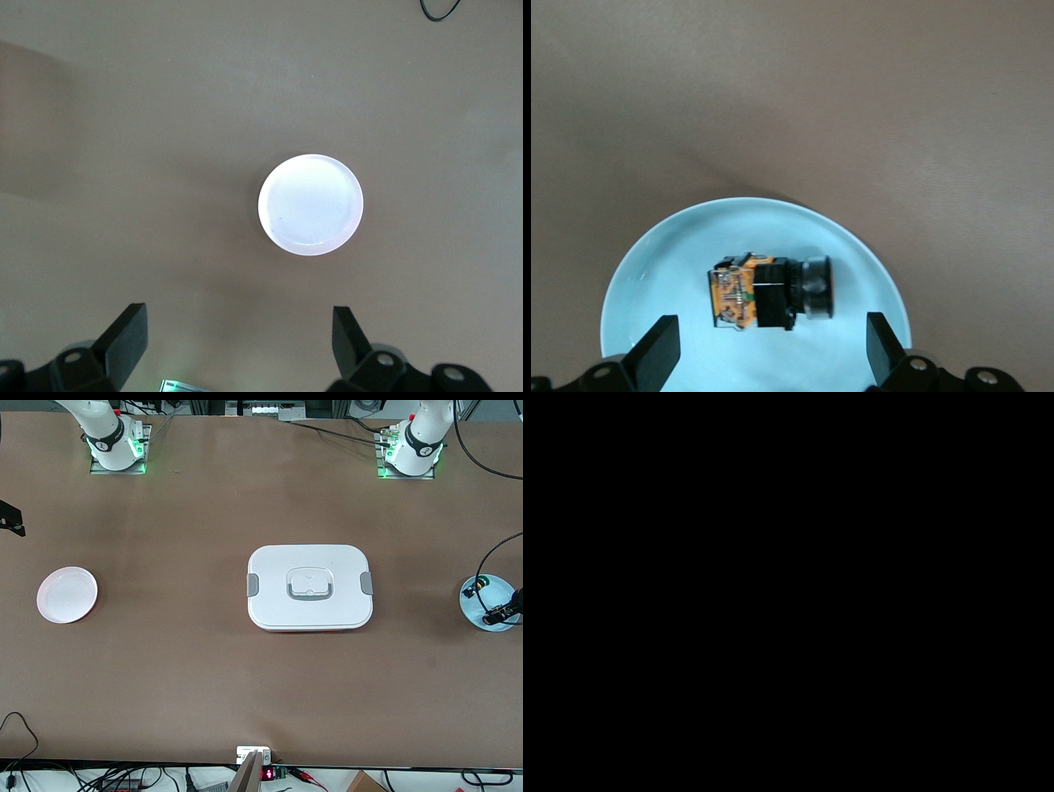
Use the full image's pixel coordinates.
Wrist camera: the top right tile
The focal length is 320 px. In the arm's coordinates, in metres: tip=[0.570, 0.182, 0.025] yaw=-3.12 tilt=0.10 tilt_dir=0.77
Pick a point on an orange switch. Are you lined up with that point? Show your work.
Orange switch: pixel (768, 291)
Going straight down, the gripper lands at: (776, 314)
Offset right in the image ~ -0.004 m
Offset up in the image ~ 0.014 m
Image right, in the arm's axes = (cos(yaw), sin(yaw)) = (cos(-3.12), sin(-3.12)) = (-1.000, -0.022)
Image up, in the arm's axes = (-sin(yaw), cos(yaw)) = (0.022, -1.000)
Move = offset right * image right + offset up * image up = -0.004 * (-1.000, -0.022) + 0.014 * (0.022, -1.000) = (0.004, -0.014) m
Goal = tip + move = (0.570, 0.182) + (0.004, -0.014) = (0.574, 0.168) m
Distance to move = sqrt(0.004**2 + (-0.014)**2) = 0.015 m
Lined up (within 0.02 m)? 0.015 < 0.02, so yes
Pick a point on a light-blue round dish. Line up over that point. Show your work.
Light-blue round dish: pixel (679, 270)
Going straight down, the gripper lands at: (776, 314)
Offset right in the image ~ -0.066 m
Offset up in the image ~ 0.013 m
Image right, in the arm's axes = (cos(yaw), sin(yaw)) = (cos(-3.12), sin(-3.12)) = (-1.000, -0.022)
Image up, in the arm's axes = (-sin(yaw), cos(yaw)) = (0.022, -1.000)
Move = offset right * image right + offset up * image up = -0.066 * (-1.000, -0.022) + 0.013 * (0.022, -1.000) = (0.066, -0.012) m
Goal = tip + move = (0.570, 0.182) + (0.066, -0.012) = (0.636, 0.170) m
Distance to move = sqrt(0.066**2 + (-0.012)**2) = 0.067 m
Already lined up (within 0.02 m)? 0.067 >= 0.02, so no
